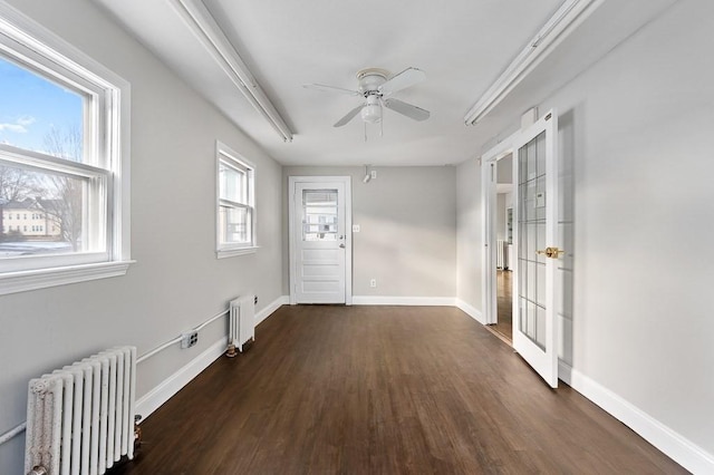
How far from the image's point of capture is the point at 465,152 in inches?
179

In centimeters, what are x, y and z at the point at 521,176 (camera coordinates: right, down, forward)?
(160, -59, 310)

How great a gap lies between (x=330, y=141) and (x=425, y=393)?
9.84 feet

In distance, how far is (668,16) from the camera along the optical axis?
170 centimetres

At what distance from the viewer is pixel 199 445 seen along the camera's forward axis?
180cm

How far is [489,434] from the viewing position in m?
1.91

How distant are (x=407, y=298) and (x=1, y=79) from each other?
498cm

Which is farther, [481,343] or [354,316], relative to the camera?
[354,316]

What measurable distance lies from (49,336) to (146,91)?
4.91 ft

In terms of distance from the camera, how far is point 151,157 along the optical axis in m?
2.07

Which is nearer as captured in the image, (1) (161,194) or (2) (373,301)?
(1) (161,194)

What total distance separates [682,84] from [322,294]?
4.76m

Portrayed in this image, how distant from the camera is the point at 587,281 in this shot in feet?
7.64

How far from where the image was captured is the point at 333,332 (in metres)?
3.91

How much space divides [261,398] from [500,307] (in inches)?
165

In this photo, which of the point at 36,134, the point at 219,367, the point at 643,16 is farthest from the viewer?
the point at 219,367

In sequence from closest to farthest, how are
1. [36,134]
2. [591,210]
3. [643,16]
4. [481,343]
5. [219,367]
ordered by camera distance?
[36,134], [643,16], [591,210], [219,367], [481,343]

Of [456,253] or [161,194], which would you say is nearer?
[161,194]

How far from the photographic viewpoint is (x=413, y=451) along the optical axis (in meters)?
1.76

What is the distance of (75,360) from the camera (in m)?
1.53

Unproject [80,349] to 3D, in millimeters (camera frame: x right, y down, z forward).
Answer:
(-1354, 550, 1562)

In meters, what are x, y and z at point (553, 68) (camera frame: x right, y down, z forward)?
(1.40, -1.21, 2.27)

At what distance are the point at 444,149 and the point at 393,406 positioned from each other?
341 cm
